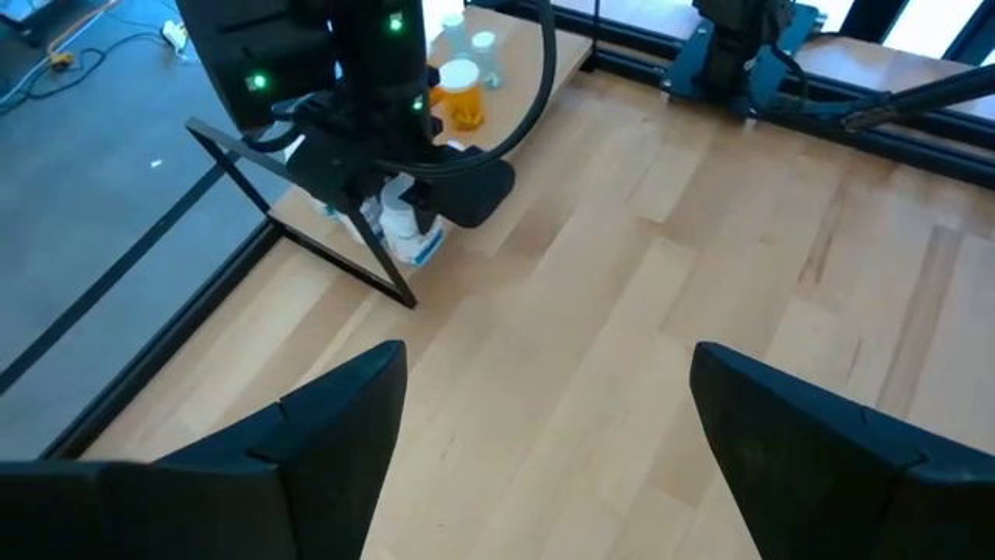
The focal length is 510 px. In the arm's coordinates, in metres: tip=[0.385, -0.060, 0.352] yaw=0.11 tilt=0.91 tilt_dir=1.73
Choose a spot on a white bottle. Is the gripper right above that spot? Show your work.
White bottle: at (412, 246)
Where the gripper would land: (545, 539)
Gap right in the picture: about -0.110 m
Gap up in the picture: about 0.233 m
Picture right, in the arm's axes = (cos(yaw), sin(yaw)) = (cos(0.11), sin(0.11)) = (0.994, 0.110)
Picture up, in the arm's axes = (-sin(yaw), cos(yaw)) = (-0.110, 0.994)
Move = gap right * picture right + gap up * picture up = -0.110 * (0.994, 0.110) + 0.233 * (-0.110, 0.994) = (-0.135, 0.220) m
Goal = tip + move = (0.385, -0.060) + (-0.135, 0.220) = (0.250, 0.160) m
Distance to move = sqrt((-0.135)^2 + 0.220^2) = 0.258 m
Lined up (within 0.02 m)? 0.258 >= 0.02, so no
